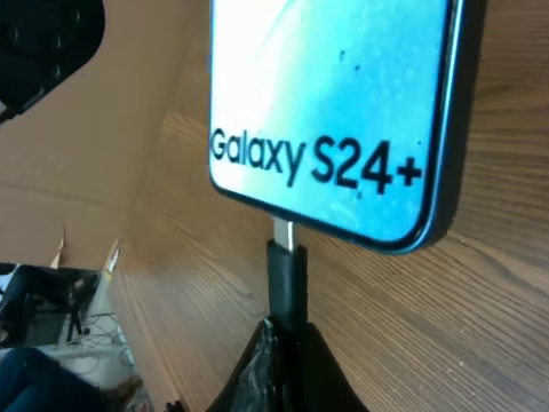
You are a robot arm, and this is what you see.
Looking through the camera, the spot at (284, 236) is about 0.088 m away.
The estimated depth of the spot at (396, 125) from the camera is 0.059 m.
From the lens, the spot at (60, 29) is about 0.161 m away.
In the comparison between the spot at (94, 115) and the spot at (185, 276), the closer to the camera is the spot at (185, 276).
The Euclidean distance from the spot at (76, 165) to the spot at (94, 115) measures 0.103 m.
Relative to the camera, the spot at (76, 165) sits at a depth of 0.731 m.
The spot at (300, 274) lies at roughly 0.087 m from the camera.
